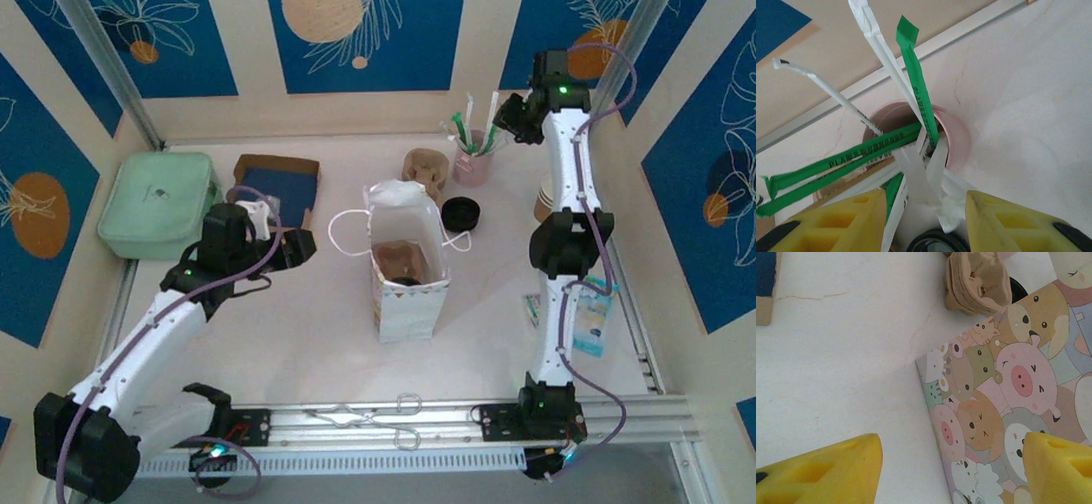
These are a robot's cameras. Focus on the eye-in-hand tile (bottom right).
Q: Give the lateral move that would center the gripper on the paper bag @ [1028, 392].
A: Best guess: 6.3 cm right.
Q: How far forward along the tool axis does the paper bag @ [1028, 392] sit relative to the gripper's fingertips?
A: 9.8 cm or so.
